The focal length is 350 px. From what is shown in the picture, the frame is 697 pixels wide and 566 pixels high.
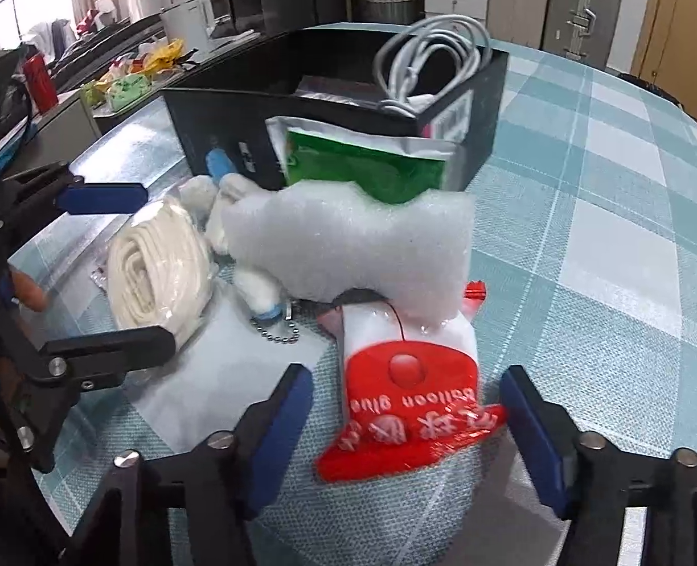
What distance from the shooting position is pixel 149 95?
0.73m

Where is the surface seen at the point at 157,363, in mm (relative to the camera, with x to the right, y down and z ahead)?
(-76, 31, 120)

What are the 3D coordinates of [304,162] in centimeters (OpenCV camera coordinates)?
(-1.8, -4.6, 12.8)

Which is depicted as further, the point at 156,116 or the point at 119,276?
the point at 156,116

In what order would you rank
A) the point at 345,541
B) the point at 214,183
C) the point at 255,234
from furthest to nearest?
1. the point at 214,183
2. the point at 255,234
3. the point at 345,541

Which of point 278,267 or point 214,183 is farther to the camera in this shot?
point 214,183

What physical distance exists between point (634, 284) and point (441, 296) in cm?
12.0

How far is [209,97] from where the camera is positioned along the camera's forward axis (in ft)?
0.49

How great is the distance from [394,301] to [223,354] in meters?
0.08

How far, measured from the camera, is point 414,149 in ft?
0.34

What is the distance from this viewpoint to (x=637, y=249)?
0.15m

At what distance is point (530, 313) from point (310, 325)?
0.310ft

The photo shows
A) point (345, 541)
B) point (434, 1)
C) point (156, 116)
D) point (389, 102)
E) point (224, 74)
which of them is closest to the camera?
point (345, 541)

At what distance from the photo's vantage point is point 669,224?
0.15m

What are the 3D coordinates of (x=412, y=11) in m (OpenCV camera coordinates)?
(0.294, -1.581, 1.558)

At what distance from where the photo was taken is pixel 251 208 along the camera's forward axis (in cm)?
12.7

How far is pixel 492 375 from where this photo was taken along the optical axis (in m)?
0.12

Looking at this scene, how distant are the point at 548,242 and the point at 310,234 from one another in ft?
0.41

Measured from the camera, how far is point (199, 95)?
154 millimetres

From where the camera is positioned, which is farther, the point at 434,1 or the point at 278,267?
the point at 434,1

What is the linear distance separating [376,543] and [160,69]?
1101 mm

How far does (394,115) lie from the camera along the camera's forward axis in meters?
0.10

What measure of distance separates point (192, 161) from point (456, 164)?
7.25 inches
